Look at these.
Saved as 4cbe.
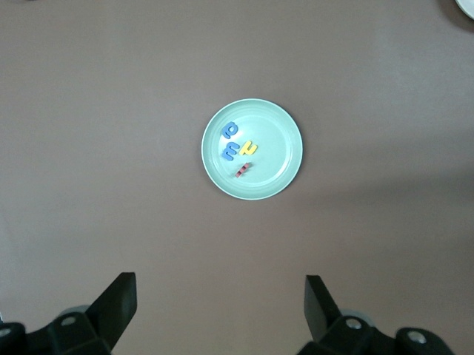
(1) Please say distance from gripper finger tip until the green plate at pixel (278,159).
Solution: ~44.0 cm
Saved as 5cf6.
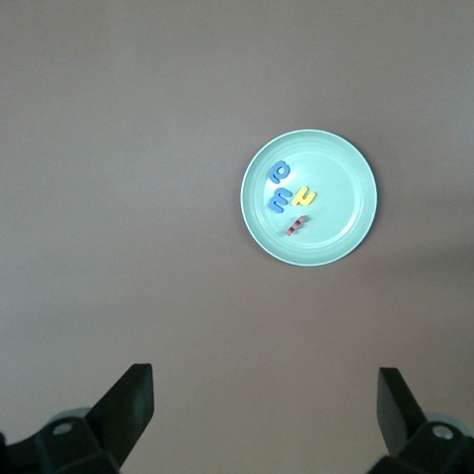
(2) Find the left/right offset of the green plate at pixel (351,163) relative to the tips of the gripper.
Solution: right by 9.8 cm
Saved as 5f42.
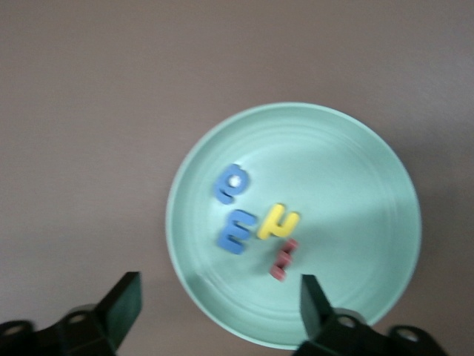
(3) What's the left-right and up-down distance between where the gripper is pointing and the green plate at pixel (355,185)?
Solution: right by 10.8 cm; up by 5.2 cm
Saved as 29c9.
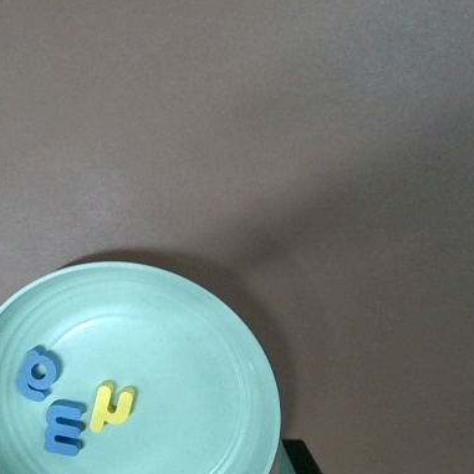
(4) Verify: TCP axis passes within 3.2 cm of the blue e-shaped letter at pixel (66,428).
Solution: no
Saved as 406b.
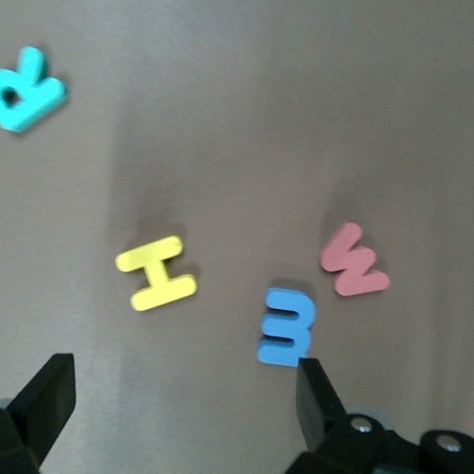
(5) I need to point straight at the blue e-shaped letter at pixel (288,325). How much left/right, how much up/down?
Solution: right by 4.7 cm; up by 1.1 cm
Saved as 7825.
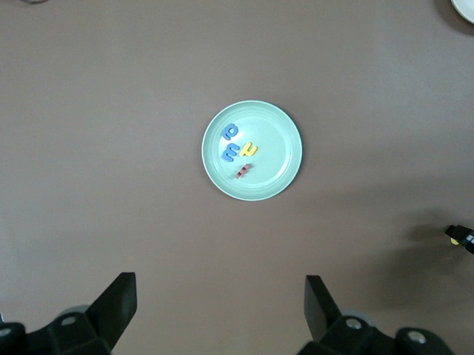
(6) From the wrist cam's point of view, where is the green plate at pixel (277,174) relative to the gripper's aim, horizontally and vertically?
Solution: right by 8.7 cm; up by 3.8 cm
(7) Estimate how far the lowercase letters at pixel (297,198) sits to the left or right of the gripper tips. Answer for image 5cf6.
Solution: right by 2.0 cm
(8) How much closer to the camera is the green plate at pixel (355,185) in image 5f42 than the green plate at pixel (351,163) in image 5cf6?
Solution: 31.8 cm
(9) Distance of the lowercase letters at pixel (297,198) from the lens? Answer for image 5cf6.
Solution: ~57.7 cm
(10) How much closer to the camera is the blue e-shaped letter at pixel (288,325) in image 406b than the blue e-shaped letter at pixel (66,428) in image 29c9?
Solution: 12.4 cm
